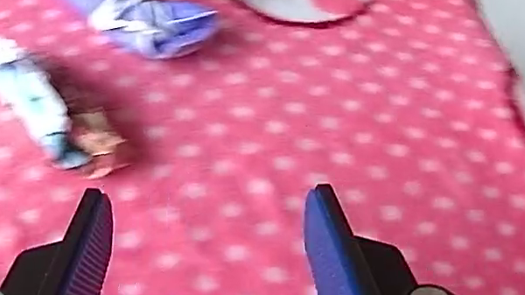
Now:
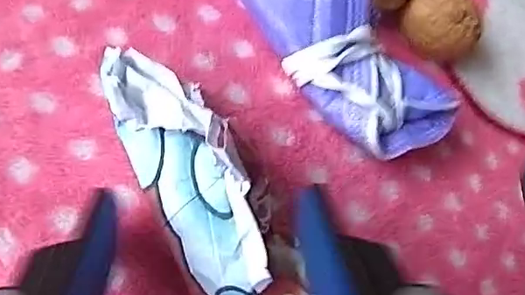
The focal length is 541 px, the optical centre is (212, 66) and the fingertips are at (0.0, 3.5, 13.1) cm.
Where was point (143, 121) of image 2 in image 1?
out of view
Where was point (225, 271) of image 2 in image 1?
[45, 126]
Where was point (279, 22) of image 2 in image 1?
[82, 2]
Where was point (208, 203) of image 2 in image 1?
[30, 96]
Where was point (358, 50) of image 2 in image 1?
[131, 0]
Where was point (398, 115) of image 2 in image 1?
[170, 30]
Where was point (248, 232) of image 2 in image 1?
[49, 100]
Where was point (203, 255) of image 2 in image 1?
[31, 122]
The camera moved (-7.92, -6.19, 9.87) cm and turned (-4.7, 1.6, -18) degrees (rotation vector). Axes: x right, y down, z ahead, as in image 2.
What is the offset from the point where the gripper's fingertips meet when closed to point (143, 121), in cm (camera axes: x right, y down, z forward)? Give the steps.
In image 1: out of view, so can't triangulate
Depth ≈ 12.5 cm
Right of the camera = (x - centre x) * depth / focal length = (143 - 212) * 12.5 / 541 = -1.6 cm
Down from the camera = (y - centre y) * depth / focal length = (121 - 66) * 12.5 / 541 = 1.3 cm
Offset = (right, down, depth) - fingertips = (-1.6, 1.3, 12.5) - (0.0, 3.5, 13.1) = (-1.6, -2.2, -0.6) cm
Would closing now pinch that exact spot? no
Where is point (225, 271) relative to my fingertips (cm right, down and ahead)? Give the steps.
In image 1: (45, 126)
Lens distortion: small
With the camera's turn undone = (45, 126) rotated by (4.7, -1.6, 18) degrees = (25, 25)
Shift in y = 25 - 271 = -246 px
Pixels from centre = 25 - 66 = -41 px
Depth = (focal length * move down - pixels from centre * move ahead) / shift = (541 * (-6.19) - (-41) * 9.87) / (-246) = (-3348.79 - (-404.67)) / (-246) = -2944.12 / (-246) = 12.0 cm
Right of the camera ≈ 0.3 cm
Down from the camera ≈ 4.8 cm
Offset = (right, down, depth) - fingertips = (0.3, 4.8, 12.0) - (0.0, 3.5, 13.1) = (0.3, 1.3, -1.1) cm
Would closing now pinch that exact spot? yes
